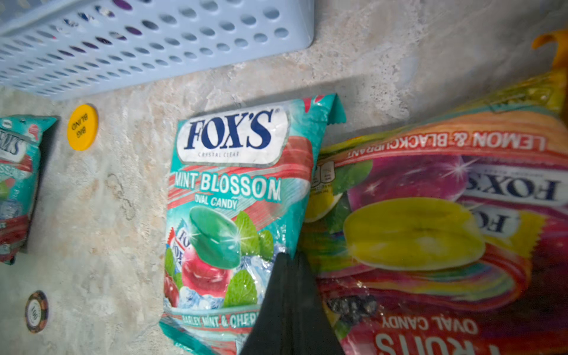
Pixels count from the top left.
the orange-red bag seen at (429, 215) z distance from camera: 8.2cm.
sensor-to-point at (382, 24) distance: 13.6cm.
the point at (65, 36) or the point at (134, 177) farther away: The point at (134, 177).
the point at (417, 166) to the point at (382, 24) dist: 10.5cm.
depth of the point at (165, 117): 19.1cm.
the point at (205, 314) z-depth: 11.9cm.
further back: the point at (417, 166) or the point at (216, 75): The point at (216, 75).
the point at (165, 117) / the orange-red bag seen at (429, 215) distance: 21.7cm.
